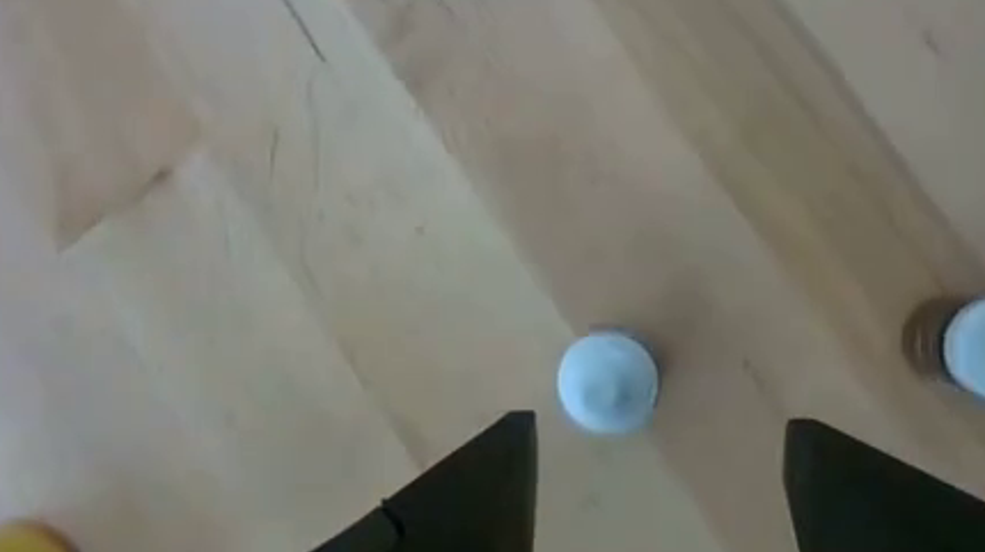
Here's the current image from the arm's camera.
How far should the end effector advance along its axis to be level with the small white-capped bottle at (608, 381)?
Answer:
13 millimeters
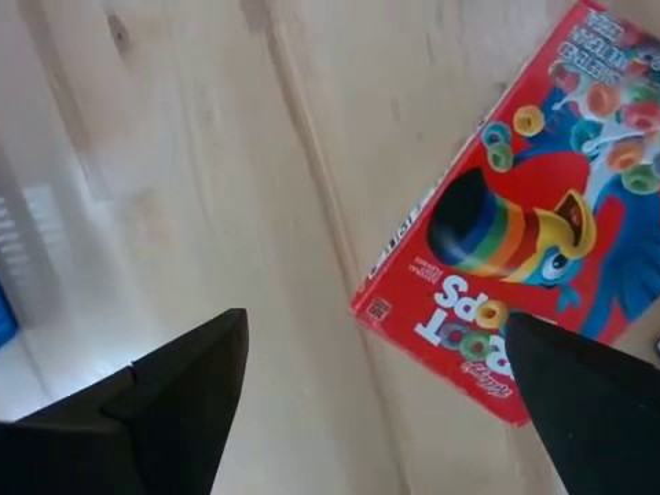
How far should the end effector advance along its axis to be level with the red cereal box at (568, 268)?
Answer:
31 millimeters
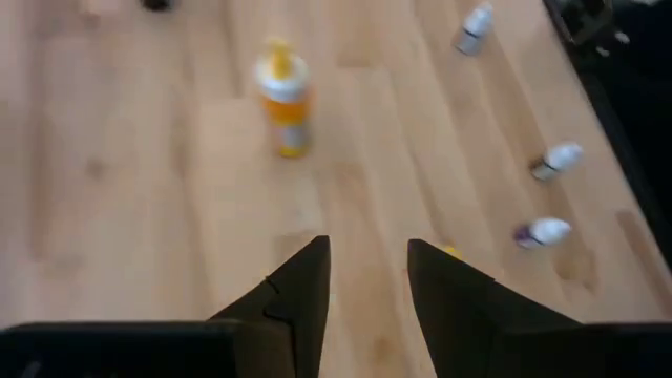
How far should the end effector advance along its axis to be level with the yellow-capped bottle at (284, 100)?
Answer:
116 millimeters
